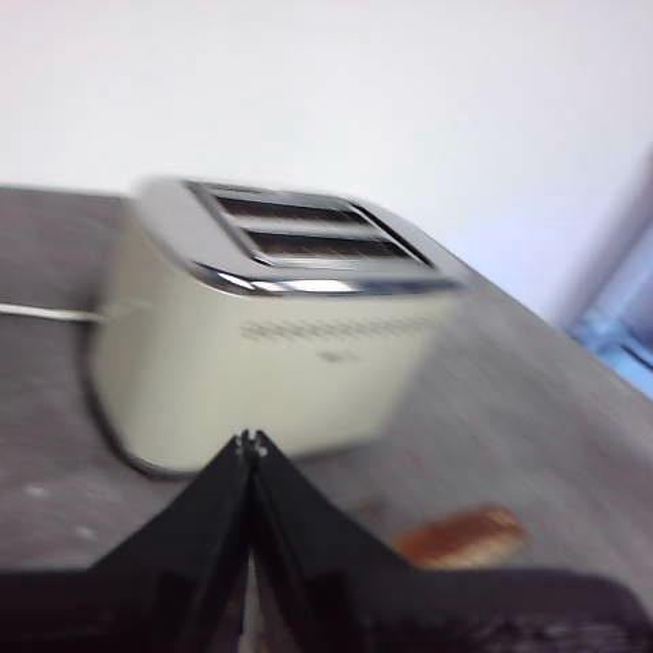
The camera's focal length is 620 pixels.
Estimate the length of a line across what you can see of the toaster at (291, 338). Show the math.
Physical size ≈ 23.8 cm
Edges: (109, 318), (424, 353)
Size in pixels = √((424 − 109)² + (353 − 318)²) = 317 px
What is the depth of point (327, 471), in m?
0.51
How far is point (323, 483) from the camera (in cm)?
49.5
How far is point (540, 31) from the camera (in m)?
1.03
